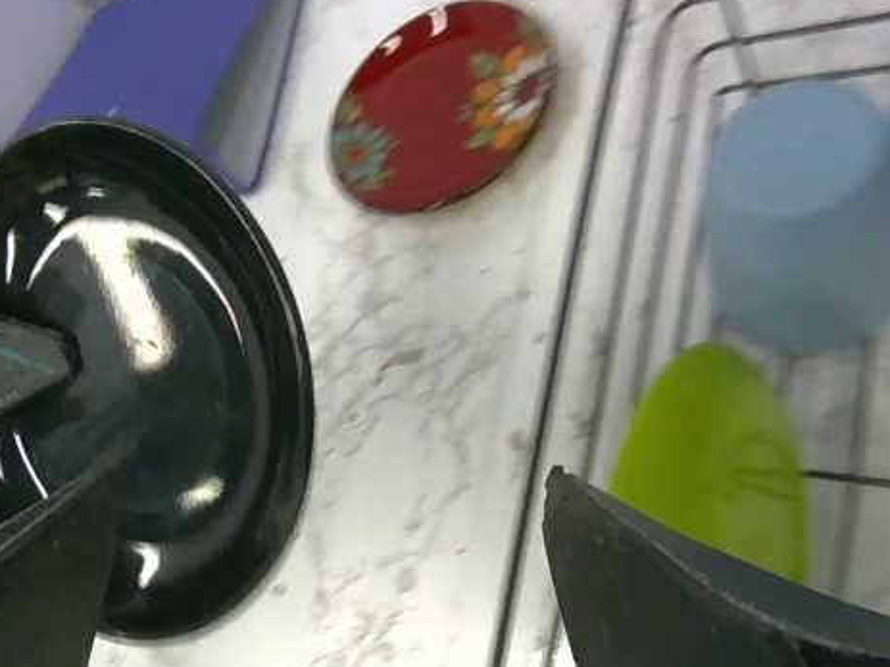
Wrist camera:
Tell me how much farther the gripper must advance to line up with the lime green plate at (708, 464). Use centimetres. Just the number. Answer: 6
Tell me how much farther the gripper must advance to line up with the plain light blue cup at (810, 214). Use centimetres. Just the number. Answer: 12
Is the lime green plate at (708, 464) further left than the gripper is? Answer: no
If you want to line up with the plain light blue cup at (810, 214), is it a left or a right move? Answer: right
